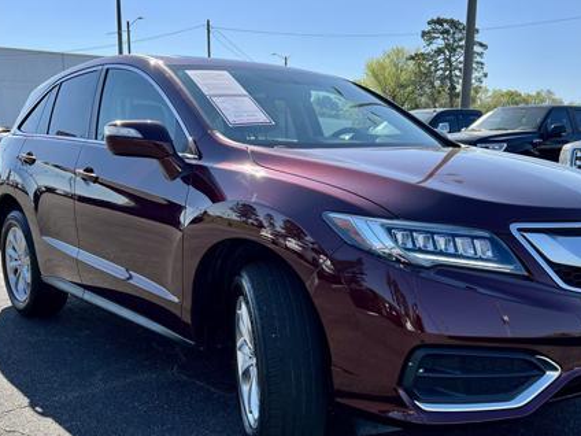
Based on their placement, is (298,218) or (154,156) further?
(154,156)

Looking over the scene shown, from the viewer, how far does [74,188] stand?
394 cm

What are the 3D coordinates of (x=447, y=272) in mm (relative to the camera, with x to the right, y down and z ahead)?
(499, 172, 2144)

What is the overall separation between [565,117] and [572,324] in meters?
11.6

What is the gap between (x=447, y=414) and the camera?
2.14 metres

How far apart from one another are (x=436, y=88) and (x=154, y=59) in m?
62.4

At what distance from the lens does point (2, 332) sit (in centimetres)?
459

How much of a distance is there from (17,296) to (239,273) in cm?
275

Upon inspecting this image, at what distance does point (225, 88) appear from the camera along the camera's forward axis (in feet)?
11.1

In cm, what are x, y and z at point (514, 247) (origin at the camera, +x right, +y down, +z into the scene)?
(73, 10, 220)

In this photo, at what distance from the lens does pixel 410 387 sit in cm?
217

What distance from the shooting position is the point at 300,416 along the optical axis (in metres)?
2.44

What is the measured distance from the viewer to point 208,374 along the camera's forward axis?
12.2ft

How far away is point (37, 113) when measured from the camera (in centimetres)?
484

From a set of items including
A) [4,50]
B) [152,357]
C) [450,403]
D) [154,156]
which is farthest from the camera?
[4,50]

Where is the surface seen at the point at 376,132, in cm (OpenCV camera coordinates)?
(45, -45, 363)

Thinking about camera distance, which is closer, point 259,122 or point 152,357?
point 259,122

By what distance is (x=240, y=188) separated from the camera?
2.71 meters

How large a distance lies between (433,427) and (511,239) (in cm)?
66

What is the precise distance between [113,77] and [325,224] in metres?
2.11

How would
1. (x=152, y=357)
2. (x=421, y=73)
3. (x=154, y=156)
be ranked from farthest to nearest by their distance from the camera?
(x=421, y=73)
(x=152, y=357)
(x=154, y=156)

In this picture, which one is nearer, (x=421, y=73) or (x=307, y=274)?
(x=307, y=274)

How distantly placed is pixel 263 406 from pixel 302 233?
0.66 meters
